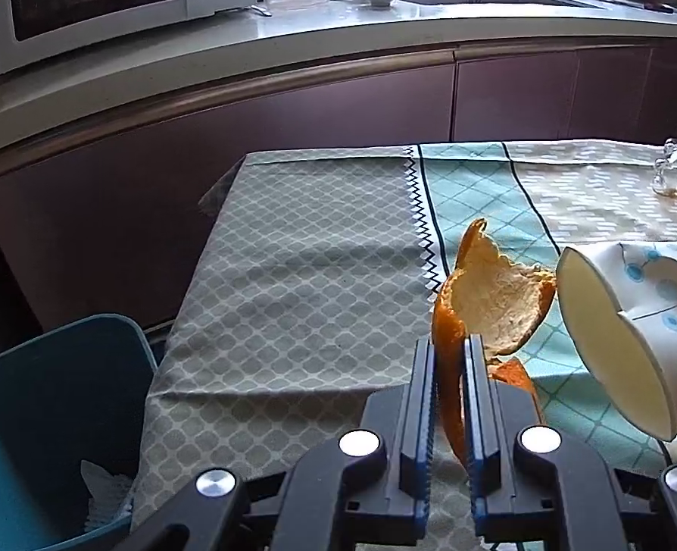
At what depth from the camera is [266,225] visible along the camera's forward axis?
346 mm

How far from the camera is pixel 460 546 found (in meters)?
0.164

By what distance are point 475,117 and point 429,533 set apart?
71.6 cm

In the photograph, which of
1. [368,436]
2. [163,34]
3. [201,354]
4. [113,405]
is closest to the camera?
[368,436]

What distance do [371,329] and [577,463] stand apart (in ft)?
0.641

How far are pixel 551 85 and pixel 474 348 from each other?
2.843ft

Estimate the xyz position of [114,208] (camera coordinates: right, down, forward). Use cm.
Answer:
(-29.3, -7.7, 54.9)

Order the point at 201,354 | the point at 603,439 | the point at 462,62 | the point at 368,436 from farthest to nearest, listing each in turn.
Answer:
the point at 462,62 > the point at 201,354 > the point at 603,439 > the point at 368,436

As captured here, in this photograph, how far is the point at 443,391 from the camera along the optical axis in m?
0.124

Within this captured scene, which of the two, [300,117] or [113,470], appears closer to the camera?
[113,470]

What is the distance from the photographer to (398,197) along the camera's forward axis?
1.204 ft

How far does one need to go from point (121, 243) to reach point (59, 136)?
0.168 metres

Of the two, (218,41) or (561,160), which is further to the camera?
(218,41)

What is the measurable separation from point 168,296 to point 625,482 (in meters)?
0.666

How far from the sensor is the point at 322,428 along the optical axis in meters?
0.214

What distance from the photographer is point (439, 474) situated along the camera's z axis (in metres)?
0.190

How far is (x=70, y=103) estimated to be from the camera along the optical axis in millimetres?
449

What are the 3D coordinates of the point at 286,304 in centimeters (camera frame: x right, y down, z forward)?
(-3.2, 1.7, 28.1)

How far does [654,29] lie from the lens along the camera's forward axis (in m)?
0.856

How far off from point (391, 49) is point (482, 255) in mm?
558

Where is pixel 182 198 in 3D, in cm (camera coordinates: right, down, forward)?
(-20.9, -9.5, 58.9)

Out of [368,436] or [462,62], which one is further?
[462,62]

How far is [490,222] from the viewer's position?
0.333 m
